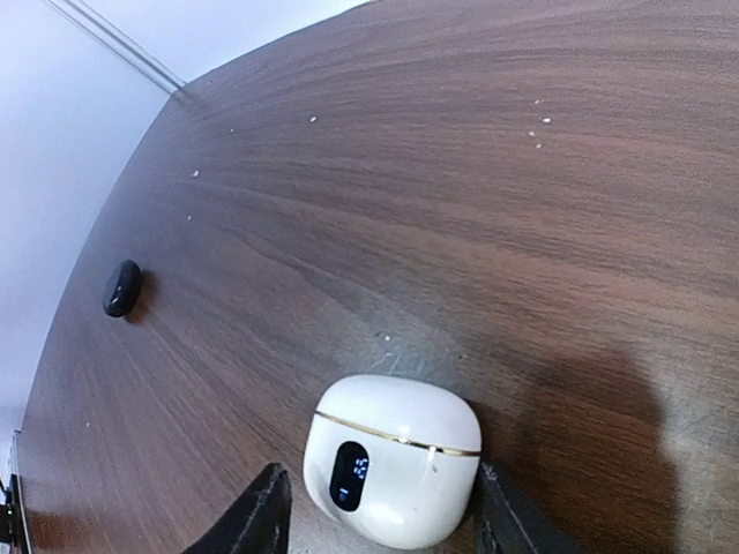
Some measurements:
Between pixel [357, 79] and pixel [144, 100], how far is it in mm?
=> 580
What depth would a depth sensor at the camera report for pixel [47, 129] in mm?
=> 460
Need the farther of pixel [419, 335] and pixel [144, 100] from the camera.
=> pixel [144, 100]
